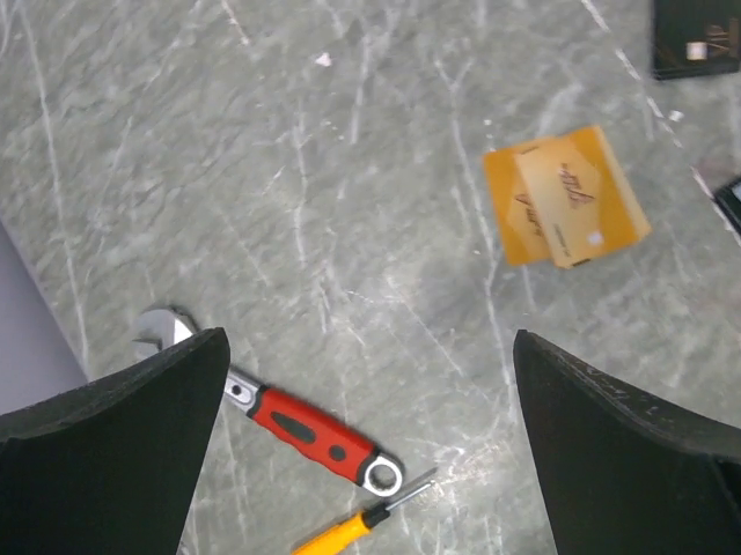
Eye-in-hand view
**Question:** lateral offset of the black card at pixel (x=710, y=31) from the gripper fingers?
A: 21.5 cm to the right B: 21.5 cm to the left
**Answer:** A

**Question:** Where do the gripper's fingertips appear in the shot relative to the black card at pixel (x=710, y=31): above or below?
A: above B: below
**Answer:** B

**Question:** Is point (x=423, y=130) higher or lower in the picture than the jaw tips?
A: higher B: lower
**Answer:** A

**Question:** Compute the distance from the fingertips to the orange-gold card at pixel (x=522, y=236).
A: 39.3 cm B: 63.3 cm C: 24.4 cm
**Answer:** C

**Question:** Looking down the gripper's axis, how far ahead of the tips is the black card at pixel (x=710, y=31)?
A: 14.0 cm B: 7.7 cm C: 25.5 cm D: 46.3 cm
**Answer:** C

